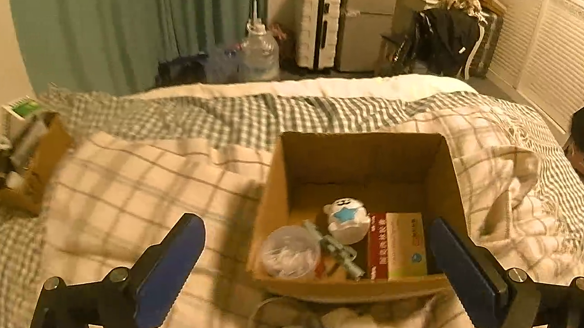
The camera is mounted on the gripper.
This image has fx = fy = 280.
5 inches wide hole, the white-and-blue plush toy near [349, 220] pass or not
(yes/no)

yes

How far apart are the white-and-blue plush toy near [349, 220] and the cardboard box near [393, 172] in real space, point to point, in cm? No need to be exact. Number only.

11

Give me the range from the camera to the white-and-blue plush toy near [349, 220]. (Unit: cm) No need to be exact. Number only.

32

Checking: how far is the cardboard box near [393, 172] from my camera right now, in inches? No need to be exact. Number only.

15

